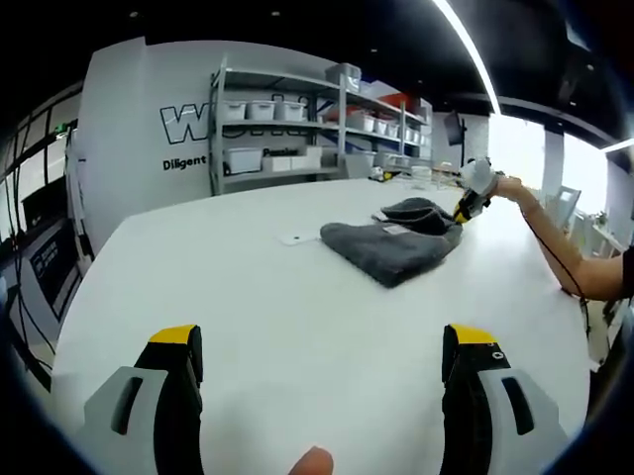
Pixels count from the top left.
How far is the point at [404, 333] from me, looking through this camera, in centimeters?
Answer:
19.2
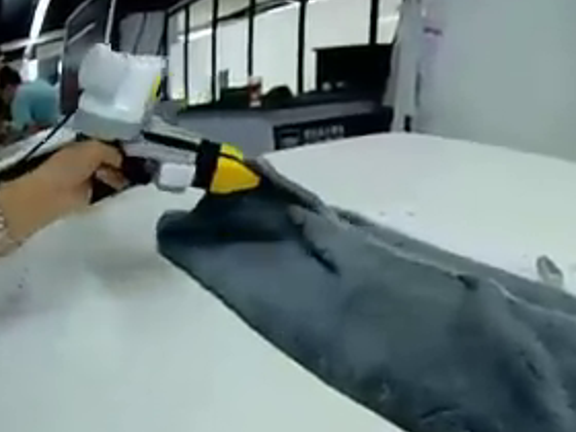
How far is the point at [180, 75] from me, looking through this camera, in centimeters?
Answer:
647.9
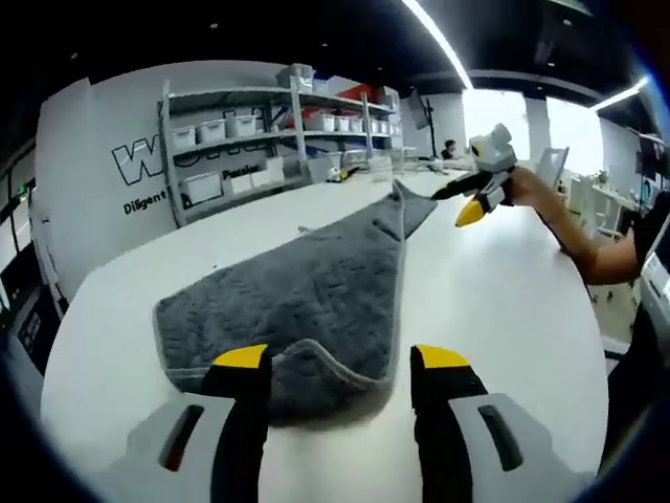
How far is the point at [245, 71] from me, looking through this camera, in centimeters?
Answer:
210.2
